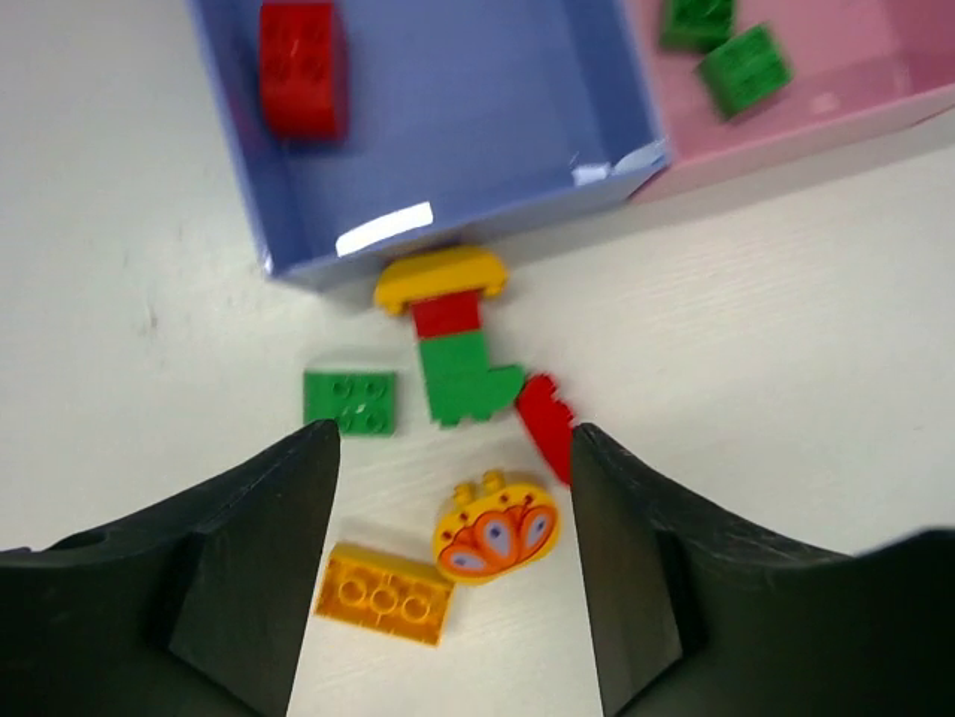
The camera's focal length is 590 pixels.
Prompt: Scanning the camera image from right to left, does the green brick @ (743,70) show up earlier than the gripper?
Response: yes

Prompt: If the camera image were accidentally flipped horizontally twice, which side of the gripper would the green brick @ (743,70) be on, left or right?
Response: right

